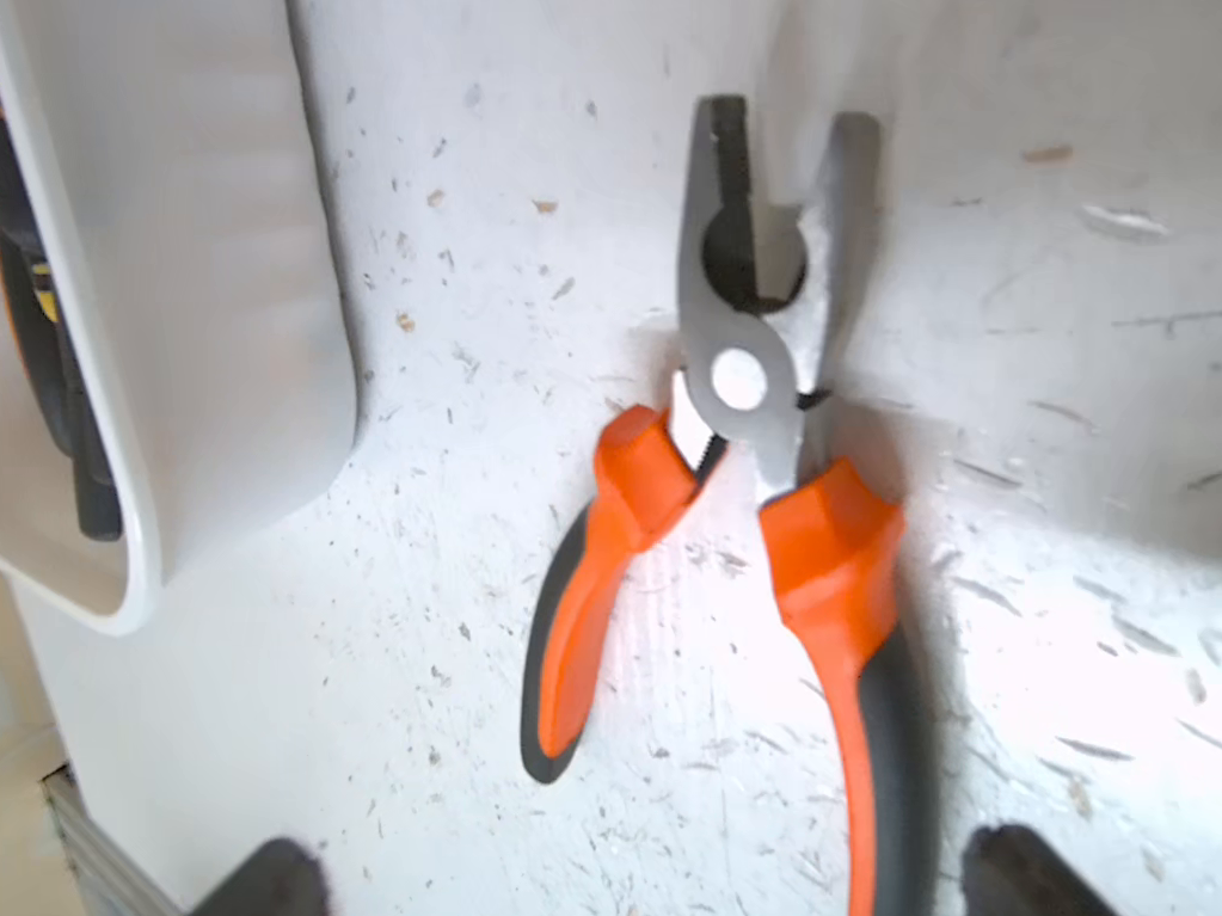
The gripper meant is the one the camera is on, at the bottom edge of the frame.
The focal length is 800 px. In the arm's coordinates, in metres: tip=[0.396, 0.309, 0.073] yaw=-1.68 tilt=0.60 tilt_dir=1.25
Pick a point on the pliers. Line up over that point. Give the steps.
Pliers: pixel (753, 343)
Spot straight below the gripper: (796, 675)
Offset right in the picture ~ -0.012 m
Offset up in the picture ~ 0.050 m
Picture right, in the arm's axes = (cos(yaw), sin(yaw)) = (cos(-1.68), sin(-1.68)) = (-0.109, -0.994)
Picture up, in the arm's axes = (-sin(yaw), cos(yaw)) = (0.994, -0.109)
Move = offset right * picture right + offset up * picture up = -0.012 * (-0.109, -0.994) + 0.050 * (0.994, -0.109) = (0.051, 0.006) m
Target = tip + move = (0.396, 0.309) + (0.051, 0.006) = (0.447, 0.315) m
Length of the move = sqrt(0.051**2 + 0.006**2) = 0.051 m
Lined up before the move (within 0.02 m)? 0.051 >= 0.02, so no
